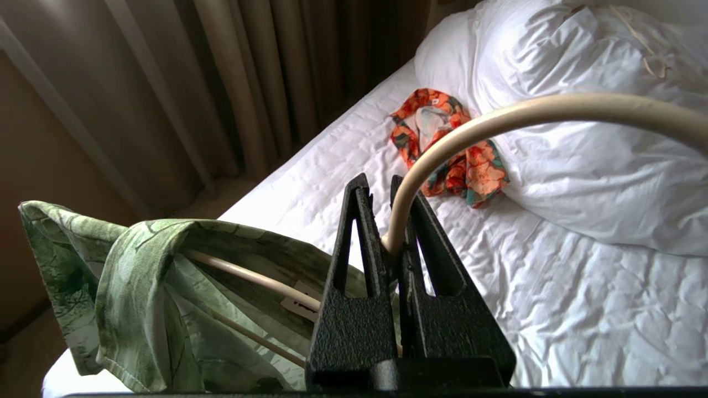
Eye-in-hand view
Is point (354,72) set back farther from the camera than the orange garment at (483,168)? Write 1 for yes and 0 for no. 1
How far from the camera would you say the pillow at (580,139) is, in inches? The pillow at (580,139) sits 32.4 in from the camera.
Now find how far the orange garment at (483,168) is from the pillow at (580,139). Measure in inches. The direct distance between the pillow at (580,139) and the orange garment at (483,168) works out to 8.9 in.
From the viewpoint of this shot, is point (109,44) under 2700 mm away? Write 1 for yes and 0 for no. 1
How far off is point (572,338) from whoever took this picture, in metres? The z-distance from the camera to point (572,338) is 0.747 m.
